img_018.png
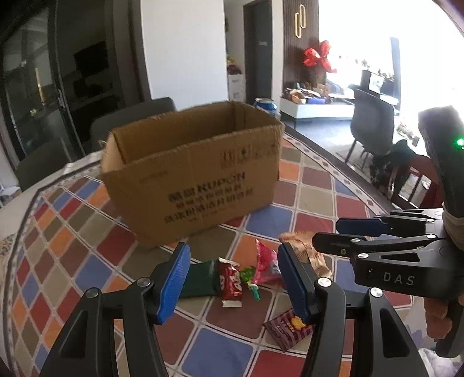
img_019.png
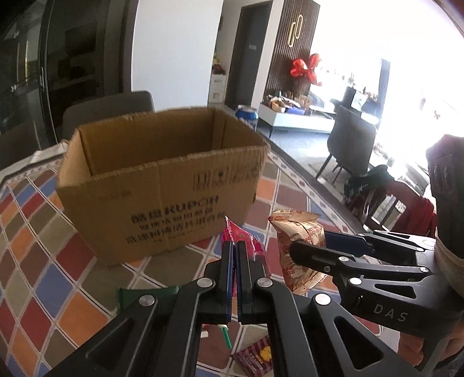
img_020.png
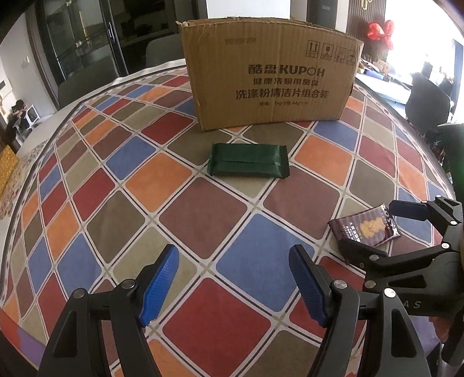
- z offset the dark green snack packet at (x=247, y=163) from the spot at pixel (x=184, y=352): 100 mm.
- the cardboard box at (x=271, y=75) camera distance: 193 mm.
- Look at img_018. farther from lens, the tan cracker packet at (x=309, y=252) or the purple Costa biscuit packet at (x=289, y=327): The tan cracker packet.
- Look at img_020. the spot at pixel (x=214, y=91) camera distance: 203 mm.
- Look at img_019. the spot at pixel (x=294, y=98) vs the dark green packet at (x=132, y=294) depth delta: 2255 mm.
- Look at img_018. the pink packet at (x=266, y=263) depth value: 201 mm.
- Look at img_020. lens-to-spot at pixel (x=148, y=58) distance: 543 mm.
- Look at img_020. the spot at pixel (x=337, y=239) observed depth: 152 mm.
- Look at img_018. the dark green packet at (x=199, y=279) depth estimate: 218 mm.
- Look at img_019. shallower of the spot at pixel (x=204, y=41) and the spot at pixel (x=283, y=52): The spot at pixel (x=204, y=41).
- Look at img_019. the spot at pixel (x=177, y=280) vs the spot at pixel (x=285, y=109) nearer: The spot at pixel (x=177, y=280).
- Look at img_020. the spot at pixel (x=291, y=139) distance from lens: 238 mm.
